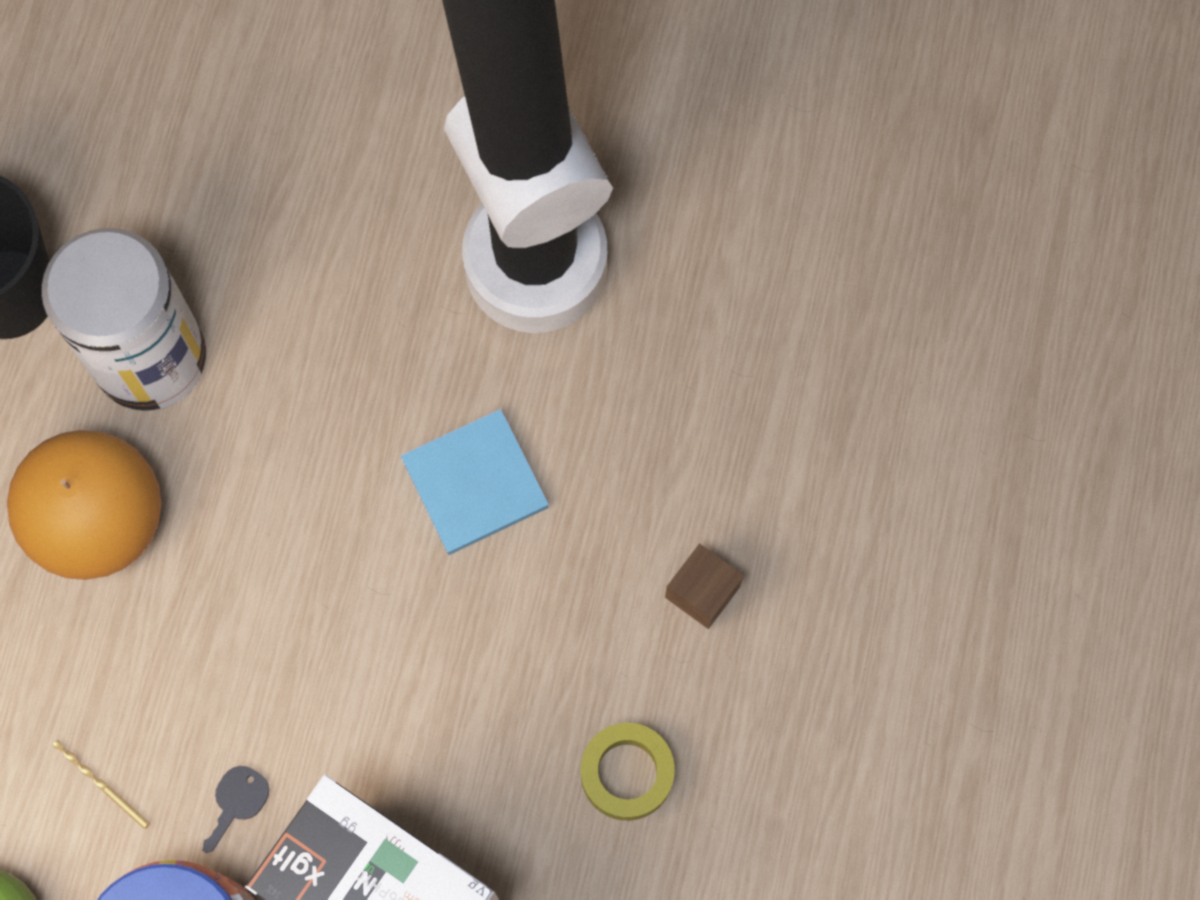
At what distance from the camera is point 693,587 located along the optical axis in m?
1.157

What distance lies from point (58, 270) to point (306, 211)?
0.606 ft

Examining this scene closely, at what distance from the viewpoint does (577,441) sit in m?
1.211

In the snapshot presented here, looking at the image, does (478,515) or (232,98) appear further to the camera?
(232,98)

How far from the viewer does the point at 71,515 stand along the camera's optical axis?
3.683ft

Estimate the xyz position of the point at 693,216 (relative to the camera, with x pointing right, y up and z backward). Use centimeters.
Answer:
(5.5, 13.7, -125.0)

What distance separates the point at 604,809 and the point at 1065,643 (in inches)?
10.77

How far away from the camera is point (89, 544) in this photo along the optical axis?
1.128 metres

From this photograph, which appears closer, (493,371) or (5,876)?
(5,876)

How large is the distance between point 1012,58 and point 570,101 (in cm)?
26.8

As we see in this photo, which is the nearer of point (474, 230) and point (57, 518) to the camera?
point (57, 518)

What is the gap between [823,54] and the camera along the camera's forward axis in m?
1.279

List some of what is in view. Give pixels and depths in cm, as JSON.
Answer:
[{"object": "key", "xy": [237, 800], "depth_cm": 115.1}]

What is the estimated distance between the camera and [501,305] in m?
1.199

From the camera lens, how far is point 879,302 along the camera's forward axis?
1.235 metres

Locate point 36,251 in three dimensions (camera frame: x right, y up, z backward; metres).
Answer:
(-0.306, 0.108, -1.151)

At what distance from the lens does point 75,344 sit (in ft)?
3.645

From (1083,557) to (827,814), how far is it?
8.12 inches
